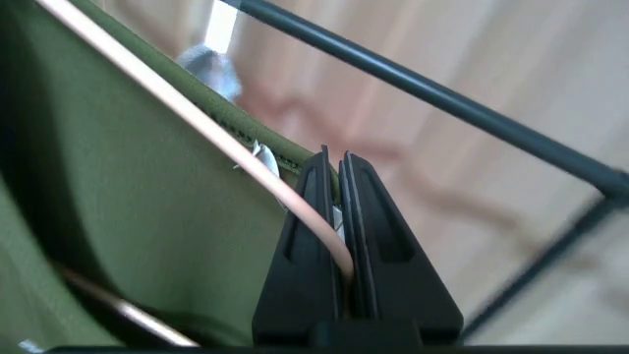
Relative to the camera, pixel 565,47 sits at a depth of 44.9 cm.
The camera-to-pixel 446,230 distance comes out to 64.7 cm.
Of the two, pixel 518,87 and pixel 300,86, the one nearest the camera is pixel 518,87.
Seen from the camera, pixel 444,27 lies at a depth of 47.5 cm.
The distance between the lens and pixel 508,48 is 46.7 cm.
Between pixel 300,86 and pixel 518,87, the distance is 35.4 cm.
